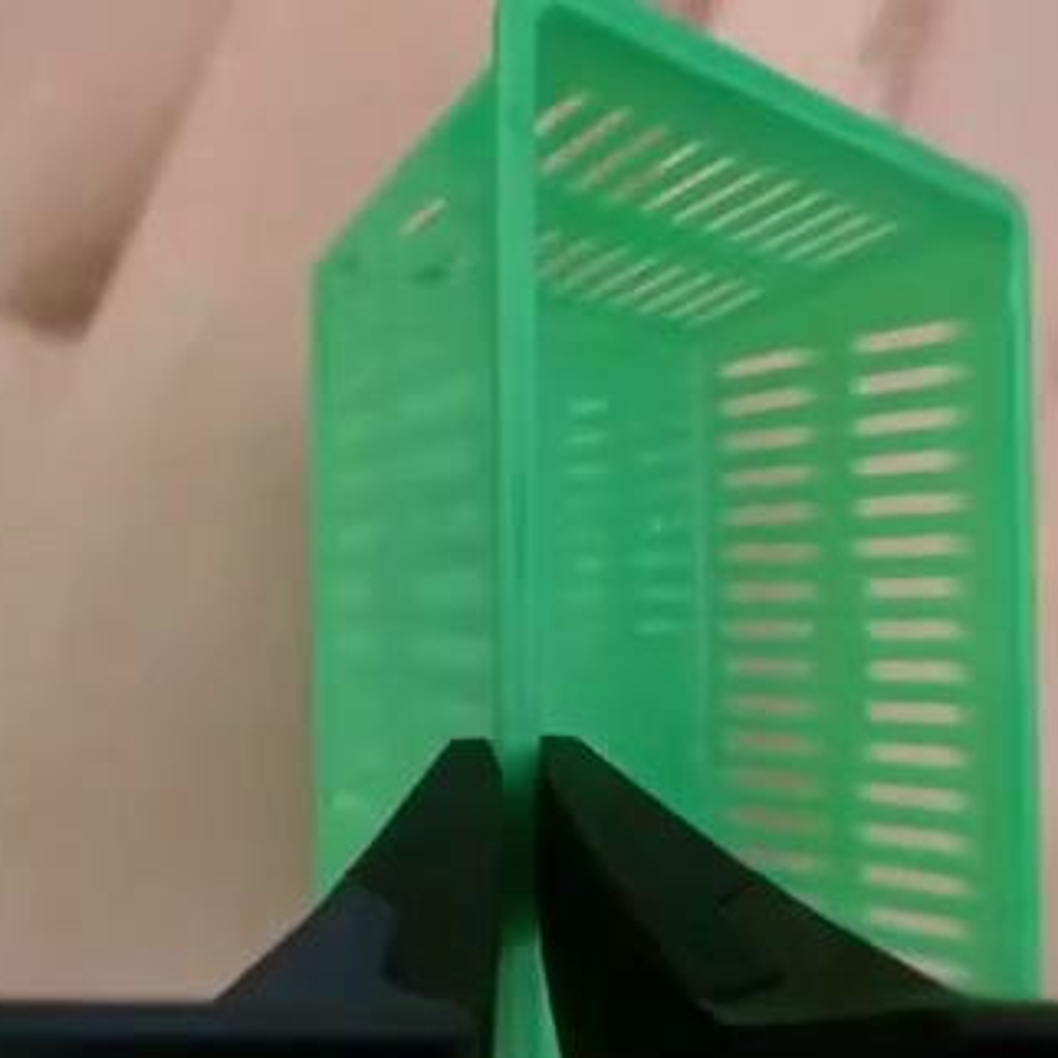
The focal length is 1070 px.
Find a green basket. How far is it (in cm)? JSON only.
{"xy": [671, 478], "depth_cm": 18.8}
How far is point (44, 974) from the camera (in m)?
0.185
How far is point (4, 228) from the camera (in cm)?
20.0
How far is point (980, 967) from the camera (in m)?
0.155
